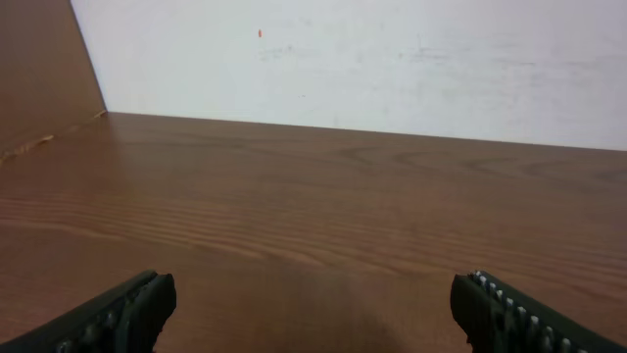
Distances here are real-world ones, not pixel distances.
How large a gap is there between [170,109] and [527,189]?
2.145ft

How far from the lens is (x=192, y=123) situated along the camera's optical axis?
63.2cm

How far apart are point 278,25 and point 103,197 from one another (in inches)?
14.94

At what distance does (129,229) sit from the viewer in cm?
36.2

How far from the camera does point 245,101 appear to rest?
0.620m

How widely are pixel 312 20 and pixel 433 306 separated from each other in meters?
0.463

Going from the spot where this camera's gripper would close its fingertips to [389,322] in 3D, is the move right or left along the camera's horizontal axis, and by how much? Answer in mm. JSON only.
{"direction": "right", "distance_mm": 64}

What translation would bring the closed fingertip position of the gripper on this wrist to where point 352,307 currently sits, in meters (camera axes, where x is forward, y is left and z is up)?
(0.186, -0.033, -0.082)

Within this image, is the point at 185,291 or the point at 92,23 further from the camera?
the point at 92,23

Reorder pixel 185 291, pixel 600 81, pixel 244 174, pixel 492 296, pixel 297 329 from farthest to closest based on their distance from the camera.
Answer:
pixel 600 81, pixel 244 174, pixel 185 291, pixel 297 329, pixel 492 296

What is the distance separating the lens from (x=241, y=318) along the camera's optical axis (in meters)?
0.271

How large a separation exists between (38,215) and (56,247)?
0.078m

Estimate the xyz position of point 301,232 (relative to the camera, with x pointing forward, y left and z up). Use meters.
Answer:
(0.364, 0.017, -0.064)

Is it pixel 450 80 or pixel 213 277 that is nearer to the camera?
pixel 213 277

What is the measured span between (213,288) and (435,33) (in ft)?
1.616

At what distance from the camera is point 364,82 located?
22.38 inches

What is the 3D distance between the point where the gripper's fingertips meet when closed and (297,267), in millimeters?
233

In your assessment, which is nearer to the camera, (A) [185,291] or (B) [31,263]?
(A) [185,291]

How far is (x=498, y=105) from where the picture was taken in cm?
55.4

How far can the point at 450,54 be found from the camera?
0.524 m

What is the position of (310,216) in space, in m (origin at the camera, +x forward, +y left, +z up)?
(0.390, 0.007, -0.048)

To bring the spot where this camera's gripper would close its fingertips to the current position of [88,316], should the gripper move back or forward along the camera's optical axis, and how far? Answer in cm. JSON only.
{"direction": "back", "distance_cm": 2.9}

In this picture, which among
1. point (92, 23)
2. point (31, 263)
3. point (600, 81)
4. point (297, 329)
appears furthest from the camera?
point (92, 23)

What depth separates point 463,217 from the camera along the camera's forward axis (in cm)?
39.4

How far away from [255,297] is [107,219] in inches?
8.74

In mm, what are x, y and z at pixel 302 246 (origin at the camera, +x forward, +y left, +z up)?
(345, 15, -75)

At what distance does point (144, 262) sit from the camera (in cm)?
32.2
